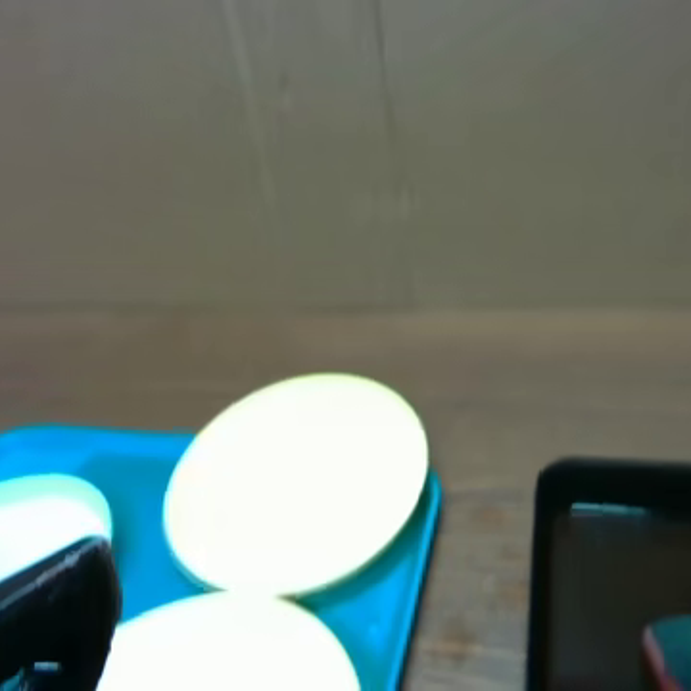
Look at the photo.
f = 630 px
<question>Estimate the distance between the camera and the plates at [298, 480].</question>
<answer>Somewhere near 0.449 meters.</answer>
<question>Tell me the sideways distance I'd have to cover to line up with the plates at [298, 480].</question>
<answer>Close to 0.084 meters left.</answer>
